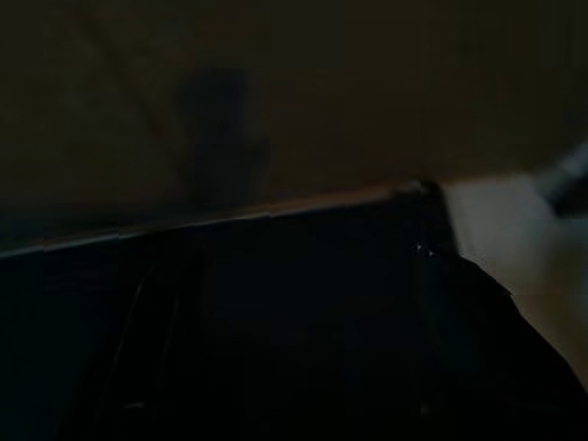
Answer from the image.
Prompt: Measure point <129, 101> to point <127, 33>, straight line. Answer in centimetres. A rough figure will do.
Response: 8 cm

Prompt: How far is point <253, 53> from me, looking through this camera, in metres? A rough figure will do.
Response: 0.39 m

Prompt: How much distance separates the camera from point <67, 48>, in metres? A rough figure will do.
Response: 0.34 m

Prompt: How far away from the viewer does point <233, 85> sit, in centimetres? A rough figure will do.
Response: 43 cm

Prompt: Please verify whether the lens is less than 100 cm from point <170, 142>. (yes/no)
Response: Yes

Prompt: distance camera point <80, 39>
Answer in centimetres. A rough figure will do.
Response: 34 cm

